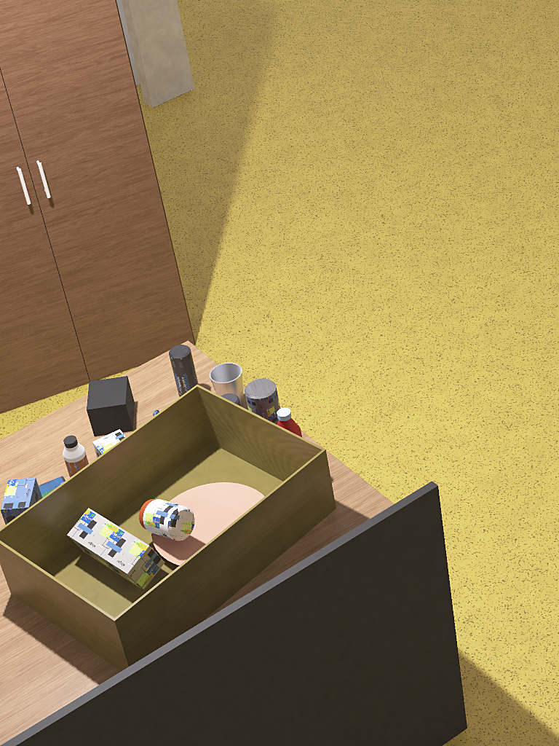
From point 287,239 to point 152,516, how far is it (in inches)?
89.14

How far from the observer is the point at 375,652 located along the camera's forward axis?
10.761 feet

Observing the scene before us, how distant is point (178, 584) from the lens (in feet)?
10.048

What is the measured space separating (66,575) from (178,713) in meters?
0.472

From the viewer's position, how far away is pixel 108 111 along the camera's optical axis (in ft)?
14.529

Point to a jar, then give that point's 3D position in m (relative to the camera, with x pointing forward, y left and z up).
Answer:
(167,519), at (3.261, 0.237, -0.307)

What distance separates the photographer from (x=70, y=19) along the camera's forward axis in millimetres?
4241

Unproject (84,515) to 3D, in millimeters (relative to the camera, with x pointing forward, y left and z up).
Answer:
(3331, 419, -306)

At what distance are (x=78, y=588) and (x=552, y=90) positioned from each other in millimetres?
3412

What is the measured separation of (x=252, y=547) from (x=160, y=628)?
263mm

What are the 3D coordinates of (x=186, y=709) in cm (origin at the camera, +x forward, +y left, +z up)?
(301.0, 18.0, -65.4)

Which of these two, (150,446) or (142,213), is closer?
(150,446)

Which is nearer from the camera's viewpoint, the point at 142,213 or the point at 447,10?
the point at 142,213

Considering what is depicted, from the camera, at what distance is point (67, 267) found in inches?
183.30

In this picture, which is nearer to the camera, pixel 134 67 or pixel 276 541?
pixel 276 541

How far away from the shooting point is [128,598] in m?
3.240

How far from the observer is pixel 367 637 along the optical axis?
324.0 centimetres

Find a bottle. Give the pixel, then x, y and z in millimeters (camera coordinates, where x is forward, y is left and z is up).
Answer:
(74, 455), at (3510, 464, -187)

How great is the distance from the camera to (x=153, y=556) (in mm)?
3239
